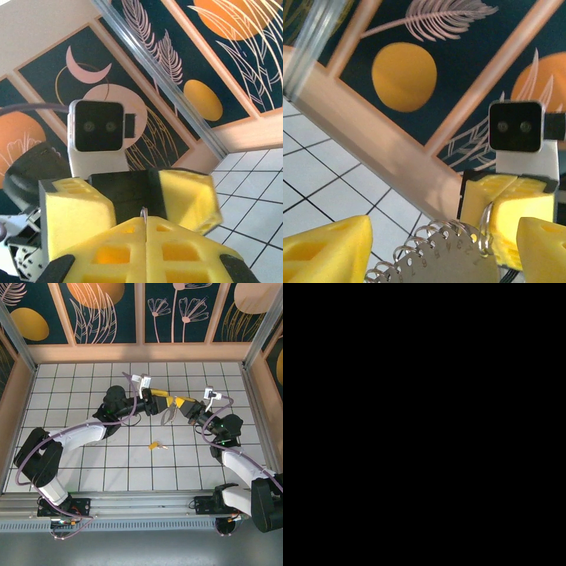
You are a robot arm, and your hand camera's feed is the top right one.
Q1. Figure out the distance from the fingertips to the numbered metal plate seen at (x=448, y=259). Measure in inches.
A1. The numbered metal plate seen at (x=448, y=259) sits 0.9 inches from the gripper's fingertips.

